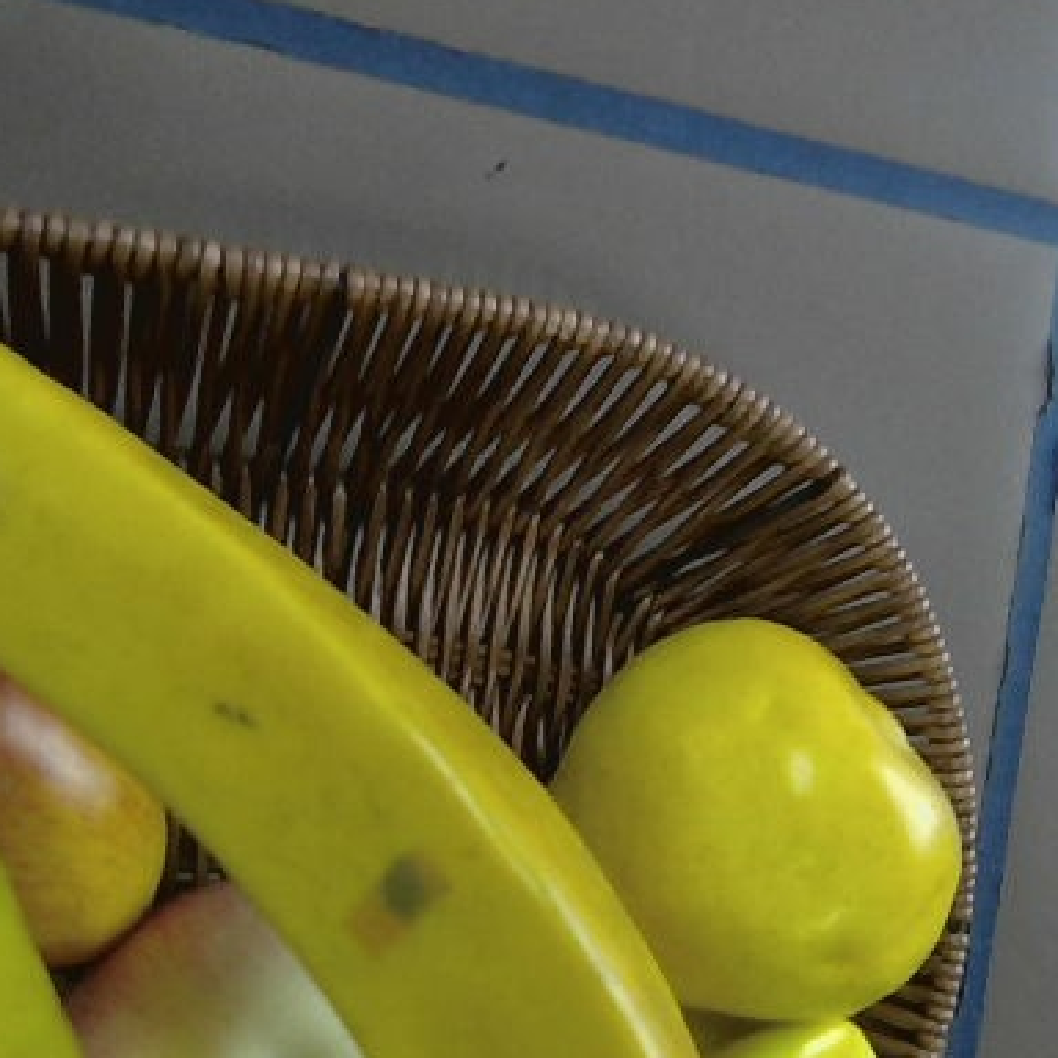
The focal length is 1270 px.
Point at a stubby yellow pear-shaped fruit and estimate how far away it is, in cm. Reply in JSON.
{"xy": [759, 808], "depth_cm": 22.6}
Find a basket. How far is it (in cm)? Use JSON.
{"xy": [533, 486], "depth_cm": 26.4}
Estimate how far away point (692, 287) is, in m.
0.307
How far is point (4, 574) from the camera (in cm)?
13.1
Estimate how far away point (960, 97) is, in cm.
33.0
